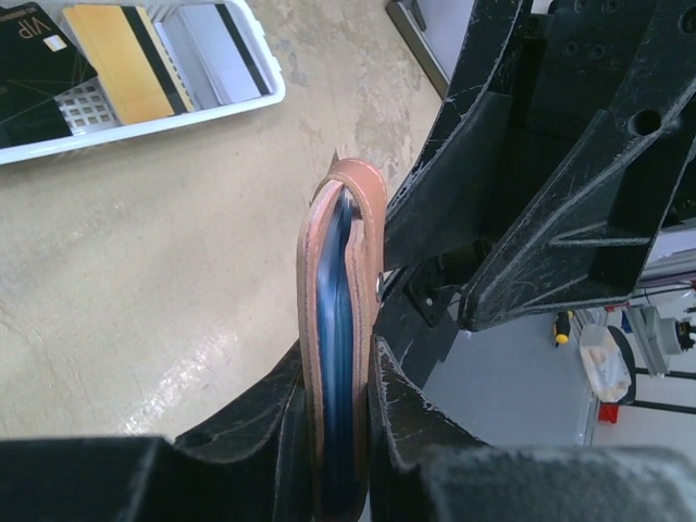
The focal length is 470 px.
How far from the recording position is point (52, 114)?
301 millimetres

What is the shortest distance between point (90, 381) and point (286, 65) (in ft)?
1.22

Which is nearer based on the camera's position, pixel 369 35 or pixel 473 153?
pixel 473 153

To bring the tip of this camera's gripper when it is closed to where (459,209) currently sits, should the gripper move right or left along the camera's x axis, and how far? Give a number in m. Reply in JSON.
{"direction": "right", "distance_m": 0.044}

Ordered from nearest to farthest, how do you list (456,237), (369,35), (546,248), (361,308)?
1. (361,308)
2. (546,248)
3. (456,237)
4. (369,35)

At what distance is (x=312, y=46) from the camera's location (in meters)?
0.56

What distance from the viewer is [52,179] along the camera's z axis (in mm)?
324

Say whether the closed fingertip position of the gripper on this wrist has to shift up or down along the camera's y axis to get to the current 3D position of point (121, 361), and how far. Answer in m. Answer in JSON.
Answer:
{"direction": "down", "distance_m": 0.044}

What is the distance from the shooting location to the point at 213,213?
40.9 centimetres

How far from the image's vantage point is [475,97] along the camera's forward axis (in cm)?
16.7

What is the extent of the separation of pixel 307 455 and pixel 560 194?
0.330 ft

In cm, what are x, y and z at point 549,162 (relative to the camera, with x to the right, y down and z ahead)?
(7.8, -3.8, 17.6)

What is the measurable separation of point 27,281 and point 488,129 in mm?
291

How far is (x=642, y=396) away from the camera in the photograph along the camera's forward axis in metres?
1.99

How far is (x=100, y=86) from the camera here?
0.33m

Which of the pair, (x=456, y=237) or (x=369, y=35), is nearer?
(x=456, y=237)

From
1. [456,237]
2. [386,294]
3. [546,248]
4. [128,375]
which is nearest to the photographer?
[546,248]

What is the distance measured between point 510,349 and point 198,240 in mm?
536

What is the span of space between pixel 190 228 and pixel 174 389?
5.03 inches

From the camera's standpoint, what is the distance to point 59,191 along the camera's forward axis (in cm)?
32.5

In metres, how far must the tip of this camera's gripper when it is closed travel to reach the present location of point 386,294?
0.41

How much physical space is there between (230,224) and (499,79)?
0.977ft

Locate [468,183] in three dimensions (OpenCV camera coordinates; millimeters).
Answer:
(46, -30, 176)

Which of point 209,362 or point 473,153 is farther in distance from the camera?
point 209,362

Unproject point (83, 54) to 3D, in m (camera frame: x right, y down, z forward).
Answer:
(-0.180, -0.140, 0.325)

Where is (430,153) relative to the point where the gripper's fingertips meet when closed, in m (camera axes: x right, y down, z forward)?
(0.030, -0.063, 0.014)

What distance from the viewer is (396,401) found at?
0.09 meters
